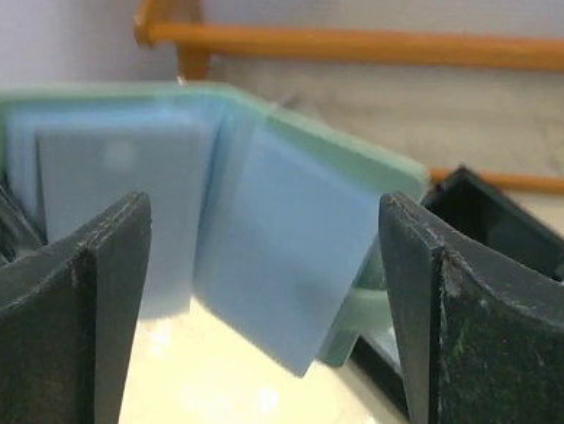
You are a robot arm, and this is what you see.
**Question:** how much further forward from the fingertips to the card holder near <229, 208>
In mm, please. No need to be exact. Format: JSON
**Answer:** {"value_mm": 32}

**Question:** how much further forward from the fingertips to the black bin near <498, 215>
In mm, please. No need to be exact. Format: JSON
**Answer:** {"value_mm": 171}

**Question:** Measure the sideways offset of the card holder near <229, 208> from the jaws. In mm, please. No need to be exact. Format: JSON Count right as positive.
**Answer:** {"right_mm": -13}

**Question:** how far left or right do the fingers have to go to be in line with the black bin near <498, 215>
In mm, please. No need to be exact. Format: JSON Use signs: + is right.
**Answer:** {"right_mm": 196}

